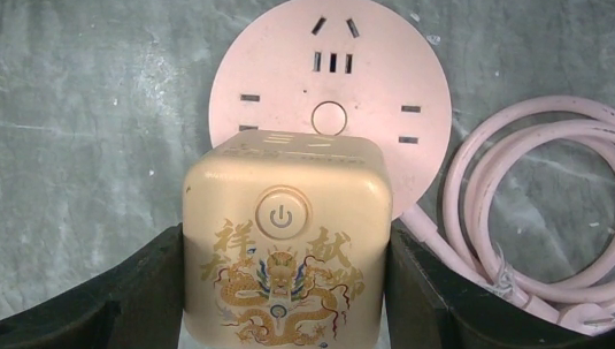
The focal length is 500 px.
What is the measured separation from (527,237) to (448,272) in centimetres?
15.2

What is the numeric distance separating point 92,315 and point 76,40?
191mm

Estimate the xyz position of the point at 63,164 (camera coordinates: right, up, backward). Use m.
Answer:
(-0.119, 0.005, -0.243)

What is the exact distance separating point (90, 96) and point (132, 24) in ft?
0.13

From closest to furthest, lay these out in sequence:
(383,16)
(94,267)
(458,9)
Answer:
(383,16) → (458,9) → (94,267)

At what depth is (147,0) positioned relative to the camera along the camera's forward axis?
0.23 meters

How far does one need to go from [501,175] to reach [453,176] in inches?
0.91

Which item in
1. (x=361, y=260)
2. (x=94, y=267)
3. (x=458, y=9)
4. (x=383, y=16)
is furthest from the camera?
(x=94, y=267)

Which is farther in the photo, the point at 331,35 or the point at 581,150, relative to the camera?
the point at 581,150

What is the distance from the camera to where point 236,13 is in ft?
0.76

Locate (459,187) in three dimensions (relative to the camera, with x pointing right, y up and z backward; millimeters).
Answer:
(71, -6, -232)

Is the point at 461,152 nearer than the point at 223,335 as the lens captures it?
No

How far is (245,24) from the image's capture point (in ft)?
0.76

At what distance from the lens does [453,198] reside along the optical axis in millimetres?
231

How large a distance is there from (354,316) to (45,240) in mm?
184

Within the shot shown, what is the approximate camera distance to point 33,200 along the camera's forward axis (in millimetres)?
246

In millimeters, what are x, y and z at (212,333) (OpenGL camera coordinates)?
(-26, -44, -138)

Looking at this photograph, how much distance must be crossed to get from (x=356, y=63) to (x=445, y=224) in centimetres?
8.7

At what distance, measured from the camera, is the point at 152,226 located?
0.802 ft

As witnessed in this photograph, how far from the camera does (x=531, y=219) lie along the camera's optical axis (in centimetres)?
23.6

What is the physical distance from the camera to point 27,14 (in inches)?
9.29

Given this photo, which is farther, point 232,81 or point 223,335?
point 232,81

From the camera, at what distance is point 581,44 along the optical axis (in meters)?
0.23
